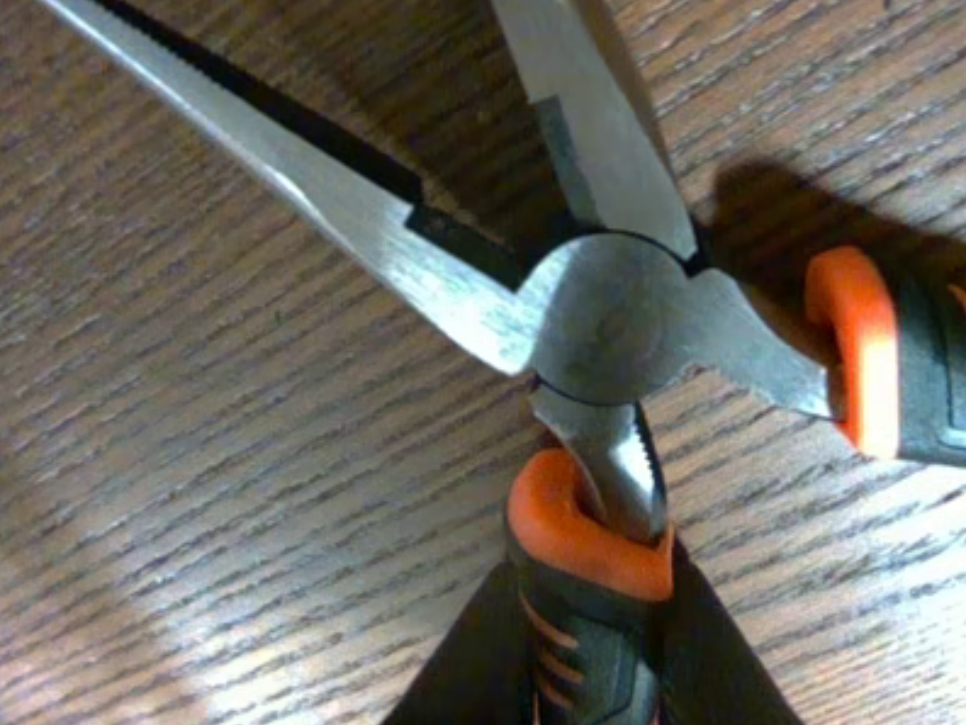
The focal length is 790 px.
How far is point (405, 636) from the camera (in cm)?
10.0
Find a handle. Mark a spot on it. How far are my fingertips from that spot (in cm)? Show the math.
Where the fingertips would meet: pixel (587, 603), depth ≈ 9.5 cm
Handle: pixel (592, 575), depth ≈ 7.4 cm
Forward = object depth − fingertip depth = 7.4 − 9.5 = -2.1 cm
Right of the fingertips ≈ 0.1 cm
Down from the fingertips ≈ -1.0 cm
Distance = √(forward² + right² + down²) = √((-2.1)² + 0.1² + (-1.0)²) = 2.3 cm
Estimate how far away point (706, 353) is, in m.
0.074
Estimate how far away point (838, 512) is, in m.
0.093
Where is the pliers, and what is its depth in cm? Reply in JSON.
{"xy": [955, 380], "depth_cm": 7.2}
